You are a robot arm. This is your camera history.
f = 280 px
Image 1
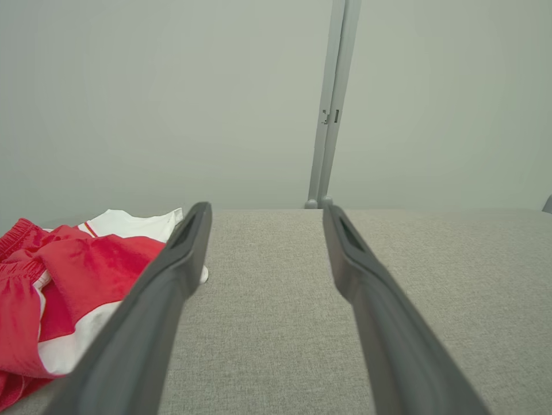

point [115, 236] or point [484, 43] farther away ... Point [484, 43]
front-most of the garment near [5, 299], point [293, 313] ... The garment near [5, 299]
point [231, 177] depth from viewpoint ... 73.0 centimetres
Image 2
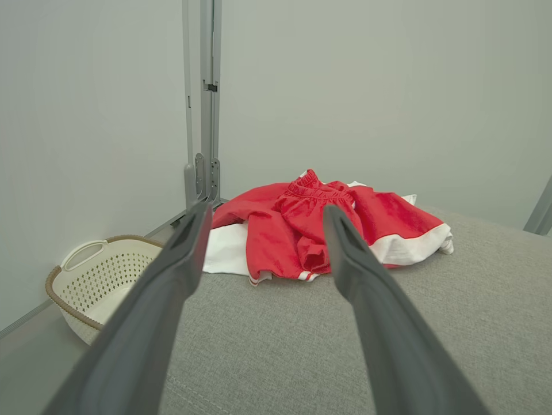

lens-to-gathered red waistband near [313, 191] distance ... 39.6 centimetres
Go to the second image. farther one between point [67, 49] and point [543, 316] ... Point [67, 49]
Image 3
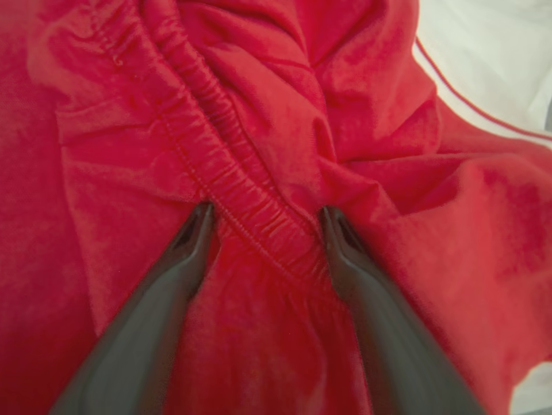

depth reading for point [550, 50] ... 12.1 centimetres
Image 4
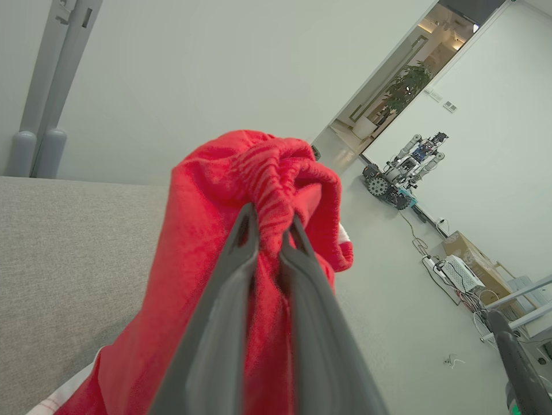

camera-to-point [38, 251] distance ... 24.8 centimetres
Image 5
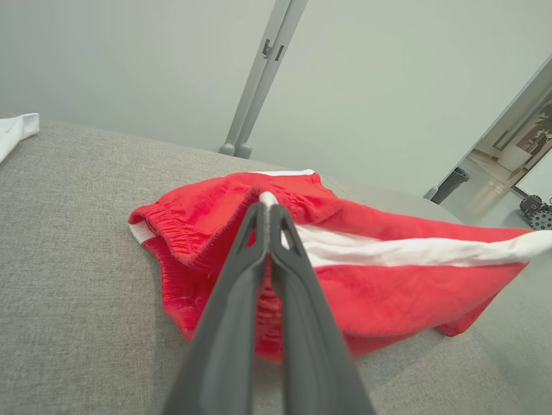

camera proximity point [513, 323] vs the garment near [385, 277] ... The garment near [385, 277]
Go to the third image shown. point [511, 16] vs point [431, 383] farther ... Point [511, 16]
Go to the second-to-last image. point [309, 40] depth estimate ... 75.1 centimetres
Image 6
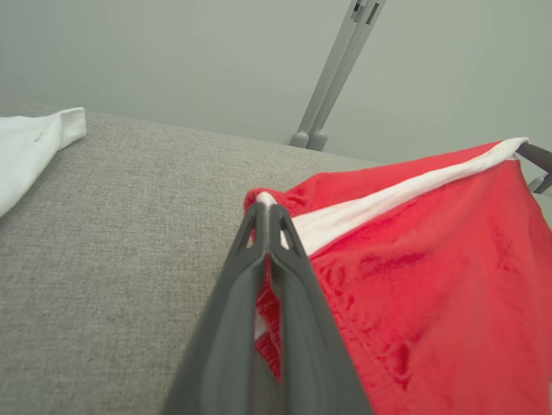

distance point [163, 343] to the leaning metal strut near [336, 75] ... 54.2 centimetres
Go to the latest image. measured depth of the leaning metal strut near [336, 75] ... 52.9 centimetres
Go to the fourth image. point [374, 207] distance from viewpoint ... 293.3 centimetres
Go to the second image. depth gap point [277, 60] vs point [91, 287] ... 15.6 centimetres
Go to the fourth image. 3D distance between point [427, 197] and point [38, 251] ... 384.1 centimetres
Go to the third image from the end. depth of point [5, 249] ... 23.1 centimetres
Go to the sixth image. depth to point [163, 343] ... 10.9 centimetres
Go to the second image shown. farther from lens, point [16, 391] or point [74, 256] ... Point [74, 256]
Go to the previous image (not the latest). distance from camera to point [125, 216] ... 22.2 centimetres
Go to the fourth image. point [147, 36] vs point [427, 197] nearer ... Point [147, 36]
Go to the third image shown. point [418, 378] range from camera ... 5.6 centimetres
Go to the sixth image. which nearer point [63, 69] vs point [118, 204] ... Point [118, 204]
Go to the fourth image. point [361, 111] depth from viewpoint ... 445.4 centimetres
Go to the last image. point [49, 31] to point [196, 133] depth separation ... 10.2 centimetres
